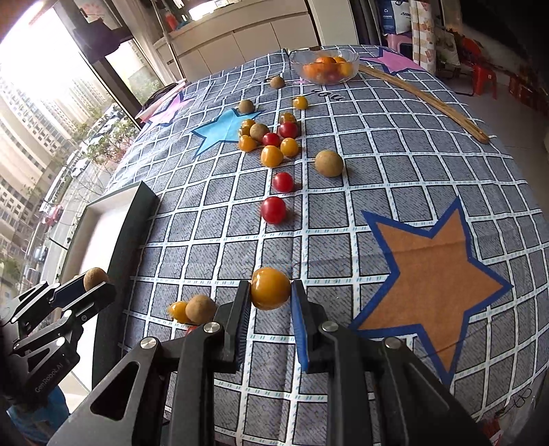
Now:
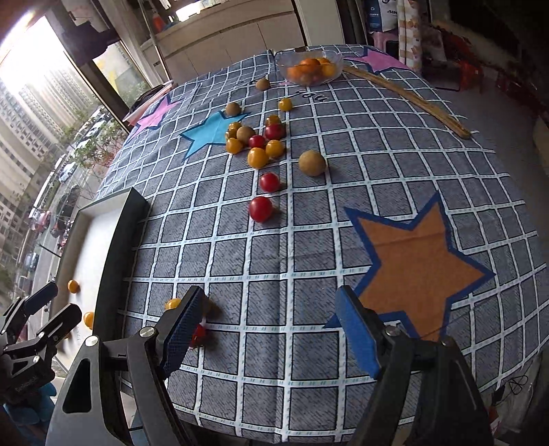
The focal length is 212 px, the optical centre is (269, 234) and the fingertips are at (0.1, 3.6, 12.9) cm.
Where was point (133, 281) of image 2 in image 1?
[138, 281]
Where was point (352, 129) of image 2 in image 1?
[370, 129]
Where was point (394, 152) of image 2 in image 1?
[413, 154]
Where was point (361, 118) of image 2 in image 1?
[379, 118]
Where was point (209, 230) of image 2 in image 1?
[219, 230]
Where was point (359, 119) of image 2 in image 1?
[376, 119]
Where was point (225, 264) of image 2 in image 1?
[234, 267]
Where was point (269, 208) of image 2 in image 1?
[283, 209]
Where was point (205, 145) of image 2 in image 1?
[217, 142]
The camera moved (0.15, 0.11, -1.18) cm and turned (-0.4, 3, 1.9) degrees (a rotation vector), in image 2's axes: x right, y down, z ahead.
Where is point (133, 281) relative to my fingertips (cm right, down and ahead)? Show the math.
In image 1: (138, 281)
Lens distortion: too large to triangulate
Depth by eye ≈ 21.5 cm
Right of the camera ≈ -16.6 cm
Down from the camera ≈ 5.8 cm
From the fingertips = (right, down, depth) - fingertips = (-16.6, 5.8, 21.5) - (0.1, 3.6, 12.9) = (-16.7, 2.2, 8.6) cm
Between the fingers? no
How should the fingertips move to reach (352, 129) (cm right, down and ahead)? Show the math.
In image 1: (370, 129)
Lens distortion: too large to triangulate
Depth by eye ≈ 22.5 cm
Right of the camera ≈ 10.4 cm
Down from the camera ≈ -13.0 cm
From the fingertips = (right, down, depth) - fingertips = (10.4, -13.0, 22.5) - (0.1, 3.6, 12.9) = (10.3, -16.6, 9.6) cm
Between the fingers? no
